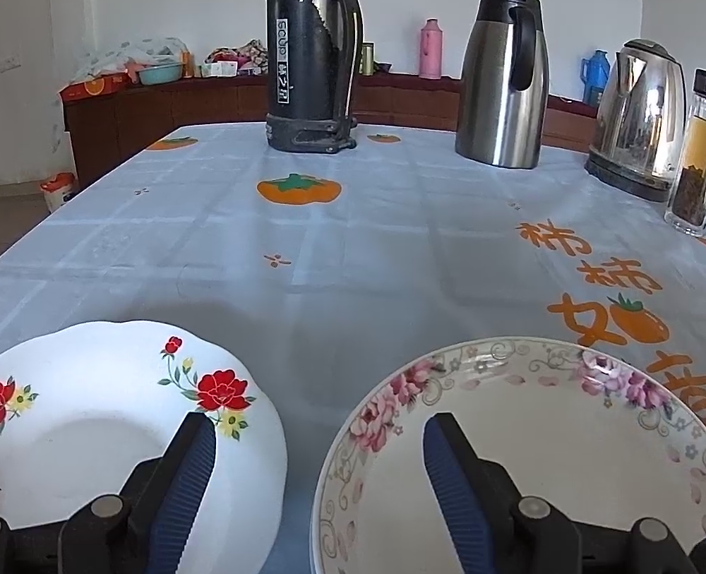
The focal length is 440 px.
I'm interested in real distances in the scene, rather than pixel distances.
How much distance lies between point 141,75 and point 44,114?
112.8 cm

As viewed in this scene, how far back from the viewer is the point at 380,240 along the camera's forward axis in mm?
349

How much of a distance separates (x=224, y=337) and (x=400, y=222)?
0.663ft

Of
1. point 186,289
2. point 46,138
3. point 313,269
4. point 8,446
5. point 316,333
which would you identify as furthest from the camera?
point 46,138

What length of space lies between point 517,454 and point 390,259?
0.18 m

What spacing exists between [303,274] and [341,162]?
281 mm

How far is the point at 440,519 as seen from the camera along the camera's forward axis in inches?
5.73

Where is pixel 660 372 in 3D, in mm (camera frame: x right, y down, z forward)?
(199, 51, 224)

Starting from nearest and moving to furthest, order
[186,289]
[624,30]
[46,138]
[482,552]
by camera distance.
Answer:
1. [482,552]
2. [186,289]
3. [624,30]
4. [46,138]

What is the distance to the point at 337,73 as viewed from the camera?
524 mm

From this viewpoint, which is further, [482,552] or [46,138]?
[46,138]

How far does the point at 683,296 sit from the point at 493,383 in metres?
0.27

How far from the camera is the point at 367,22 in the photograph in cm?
220.7

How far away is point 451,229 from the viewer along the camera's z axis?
0.38 meters

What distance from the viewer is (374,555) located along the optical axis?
0.12 m

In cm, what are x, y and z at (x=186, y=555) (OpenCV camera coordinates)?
(-5.9, 9.6, 12.6)

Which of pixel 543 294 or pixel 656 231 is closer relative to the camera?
pixel 543 294

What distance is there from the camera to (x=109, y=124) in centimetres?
214.0

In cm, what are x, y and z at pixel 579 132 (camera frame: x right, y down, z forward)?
(125.2, -85.3, 204.9)

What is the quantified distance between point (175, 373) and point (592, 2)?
298.6 centimetres

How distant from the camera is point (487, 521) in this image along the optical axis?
0.232ft

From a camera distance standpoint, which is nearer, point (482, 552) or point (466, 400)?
point (482, 552)

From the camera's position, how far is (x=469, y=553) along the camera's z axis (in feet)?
0.24
